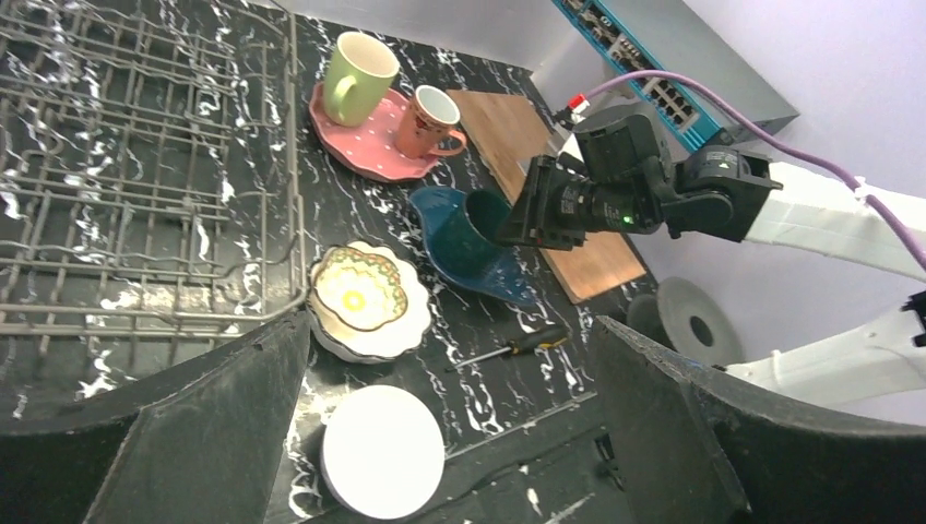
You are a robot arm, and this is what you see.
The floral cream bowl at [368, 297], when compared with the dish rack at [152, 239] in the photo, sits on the right.
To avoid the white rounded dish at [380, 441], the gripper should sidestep right.
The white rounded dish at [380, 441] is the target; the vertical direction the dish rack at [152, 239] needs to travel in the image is down.
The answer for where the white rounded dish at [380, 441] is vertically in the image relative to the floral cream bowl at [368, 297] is down.
